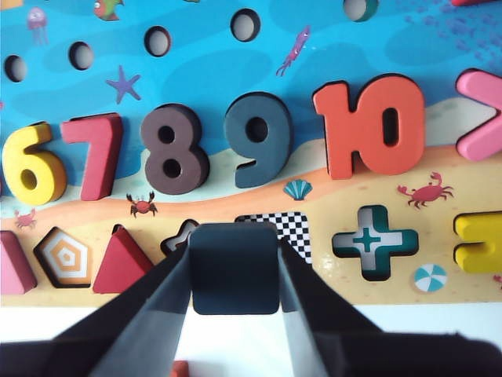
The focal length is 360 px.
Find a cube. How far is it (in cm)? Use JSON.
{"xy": [234, 267], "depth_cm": 11.7}
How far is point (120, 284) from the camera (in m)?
0.179
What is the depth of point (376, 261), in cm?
16.3
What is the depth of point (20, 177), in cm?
17.4
